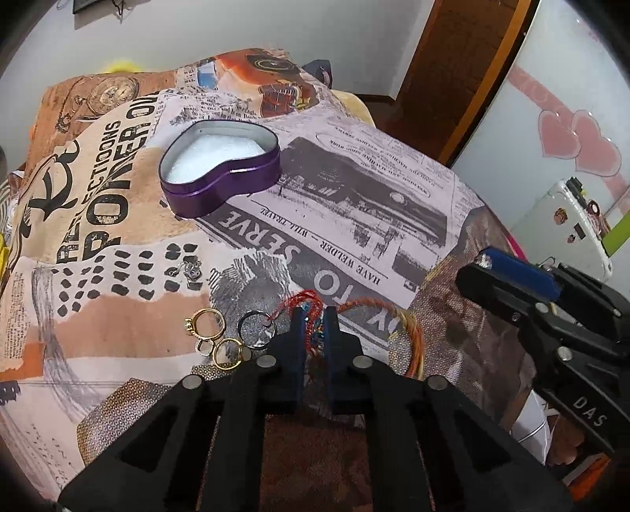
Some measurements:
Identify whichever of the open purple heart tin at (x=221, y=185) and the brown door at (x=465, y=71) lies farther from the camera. The brown door.
